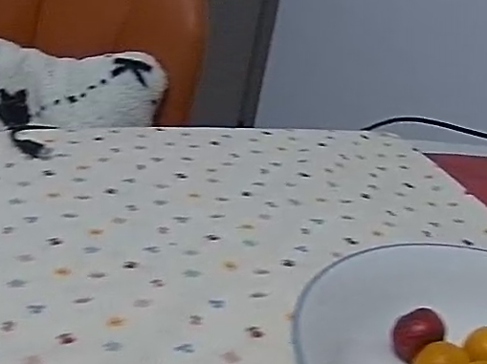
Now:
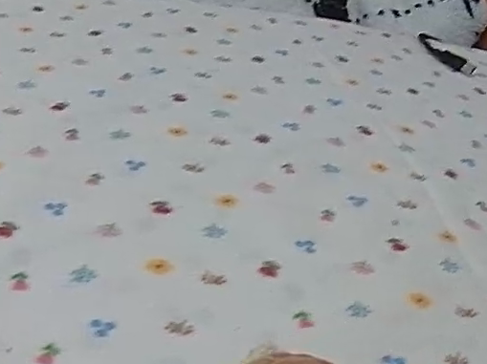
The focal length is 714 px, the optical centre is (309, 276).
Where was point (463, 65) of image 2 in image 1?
[40, 150]
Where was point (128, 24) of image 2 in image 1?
out of view
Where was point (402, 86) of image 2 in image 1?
out of view
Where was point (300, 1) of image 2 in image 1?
out of view
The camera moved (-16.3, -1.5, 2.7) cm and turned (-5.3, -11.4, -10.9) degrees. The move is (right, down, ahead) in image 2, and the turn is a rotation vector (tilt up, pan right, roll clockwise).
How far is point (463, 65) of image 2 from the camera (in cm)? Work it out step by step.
In image 1: (40, 150)
Lens distortion: too large to triangulate
Estimated depth ≈ 43.1 cm
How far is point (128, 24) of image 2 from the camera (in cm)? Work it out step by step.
In image 1: out of view, so can't triangulate
Estimated depth ≈ 36.5 cm
